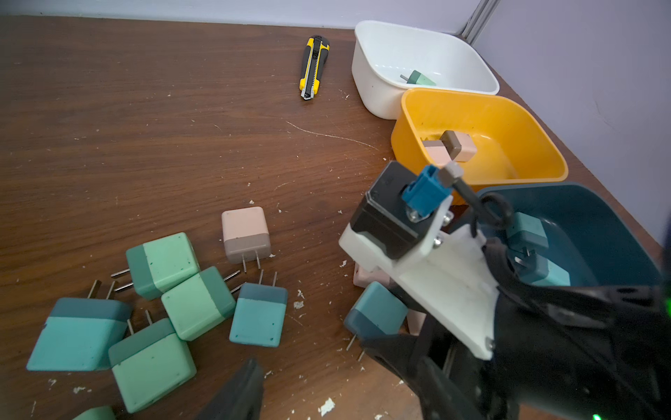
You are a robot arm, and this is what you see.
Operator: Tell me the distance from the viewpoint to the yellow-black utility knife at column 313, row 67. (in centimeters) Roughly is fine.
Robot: about 39 cm
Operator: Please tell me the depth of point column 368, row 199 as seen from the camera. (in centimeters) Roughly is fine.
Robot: about 11 cm
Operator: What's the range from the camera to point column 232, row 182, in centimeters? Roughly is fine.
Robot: about 28 cm
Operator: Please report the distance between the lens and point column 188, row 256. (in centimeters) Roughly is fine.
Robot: about 21 cm
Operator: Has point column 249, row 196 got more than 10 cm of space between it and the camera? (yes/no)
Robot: yes
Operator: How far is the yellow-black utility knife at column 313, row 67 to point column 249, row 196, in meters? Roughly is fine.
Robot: about 0.25 m
